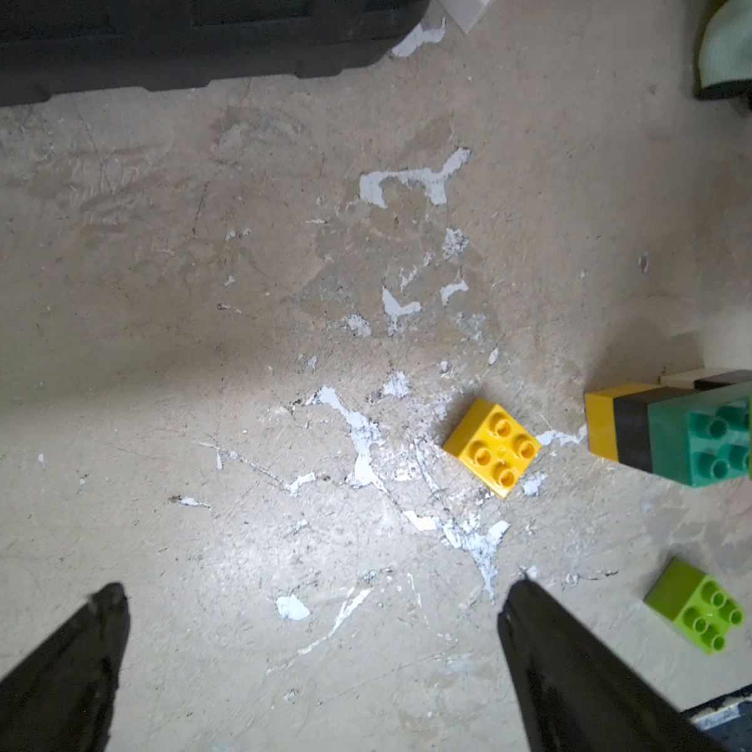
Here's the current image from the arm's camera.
Q: Would the lime green square brick near (x=687, y=596) mostly fit inside a crop of the image's left half?
A: no
Q: In the camera view, is neither 'the gripper is right of the lime green square brick near (x=687, y=596)' nor 'the lime green square brick near (x=687, y=596) is left of the gripper' false?
A: no
